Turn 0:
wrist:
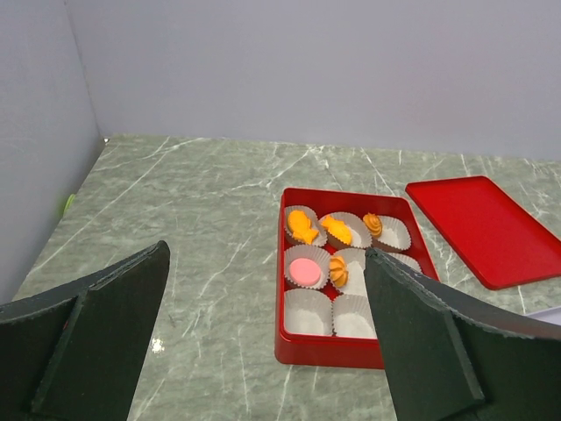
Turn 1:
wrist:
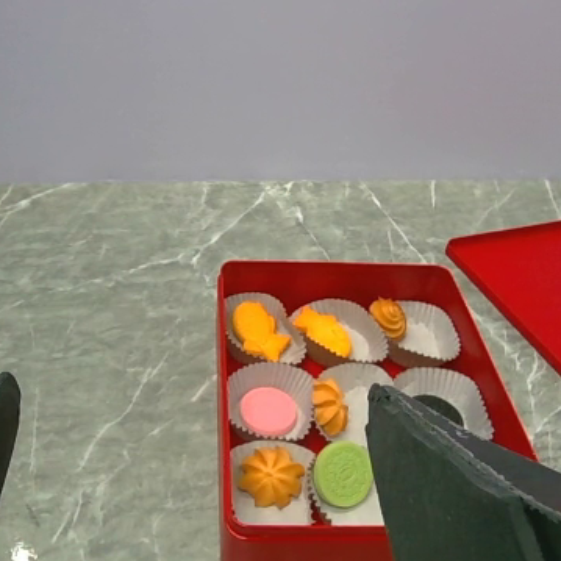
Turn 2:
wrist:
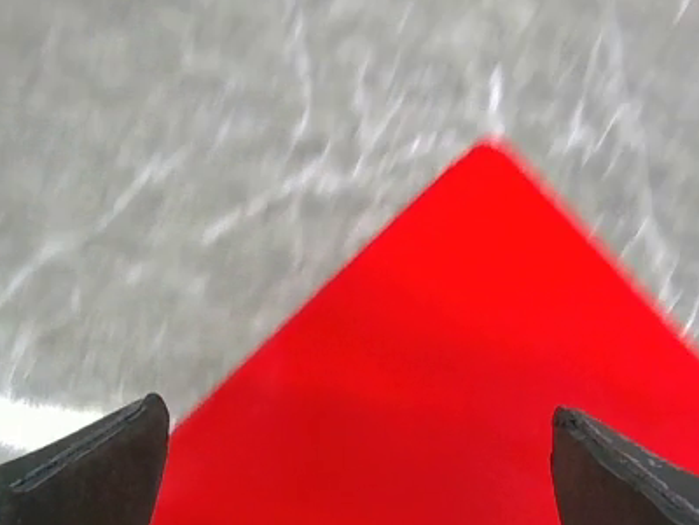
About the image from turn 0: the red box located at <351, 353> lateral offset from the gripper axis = Right by 8cm.
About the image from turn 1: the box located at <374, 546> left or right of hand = Right.
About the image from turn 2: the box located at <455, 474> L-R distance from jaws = Right by 3cm.
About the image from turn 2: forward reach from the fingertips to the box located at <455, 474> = 6cm.
